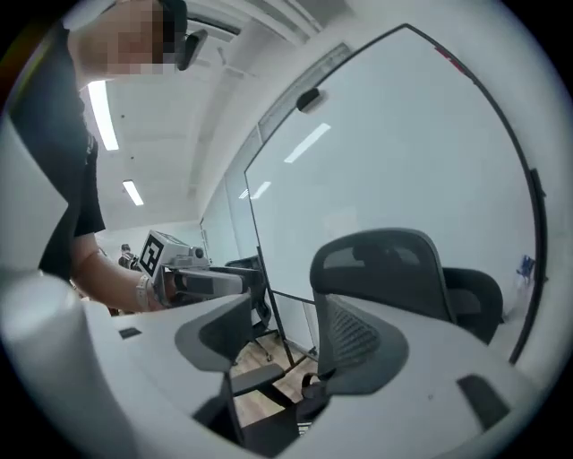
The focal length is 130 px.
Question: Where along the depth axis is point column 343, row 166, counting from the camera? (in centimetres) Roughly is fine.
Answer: Approximately 42 cm.

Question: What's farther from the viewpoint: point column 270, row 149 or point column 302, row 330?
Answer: Point column 302, row 330.

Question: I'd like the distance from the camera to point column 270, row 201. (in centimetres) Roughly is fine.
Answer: Approximately 80 cm.

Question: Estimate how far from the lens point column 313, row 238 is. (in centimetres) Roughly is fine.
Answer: Approximately 58 cm.

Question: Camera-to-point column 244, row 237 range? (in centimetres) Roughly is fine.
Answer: Approximately 187 cm.

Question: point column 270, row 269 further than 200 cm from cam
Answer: No.

